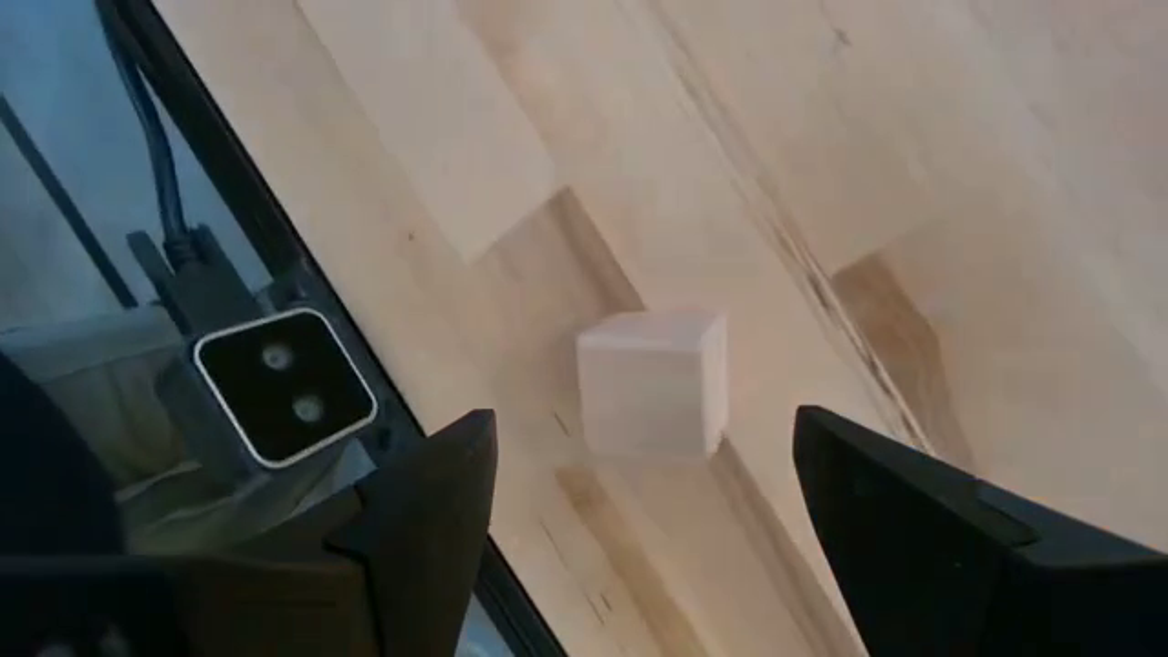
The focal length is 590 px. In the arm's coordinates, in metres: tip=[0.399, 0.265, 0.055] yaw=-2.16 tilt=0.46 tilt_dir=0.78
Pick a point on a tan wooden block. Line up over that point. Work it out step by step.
Tan wooden block: pixel (650, 356)
Spot straight below the gripper: (700, 377)
Gap right in the picture ≈ -0.011 m
Gap up in the picture ≈ 0.005 m
Picture right, in the arm's axes = (cos(yaw), sin(yaw)) = (cos(-2.16), sin(-2.16)) = (-0.556, -0.831)
Picture up, in the arm's axes = (-sin(yaw), cos(yaw)) = (0.831, -0.556)
Move = gap right · picture right + gap up · picture up = -0.011 · (-0.556, -0.831) + 0.005 · (0.831, -0.556) = (0.010, 0.006) m
Goal = tip + move = (0.399, 0.265) + (0.010, 0.006) = (0.409, 0.271) m
Distance to move = √(0.010² + 0.006²) = 0.012 m
Lined up to begin with (within 0.02 m)? 0.012 < 0.02, so yes
